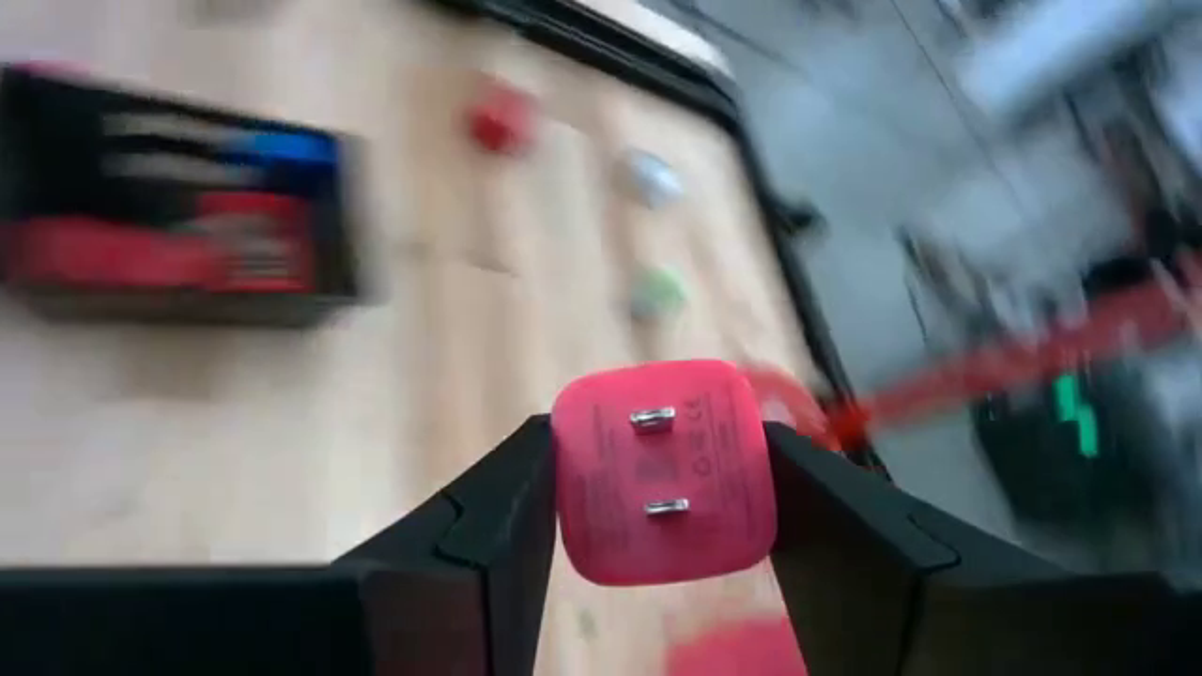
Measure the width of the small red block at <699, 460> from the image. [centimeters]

About 3.2cm.

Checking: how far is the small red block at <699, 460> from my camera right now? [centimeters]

9.2cm from the camera.

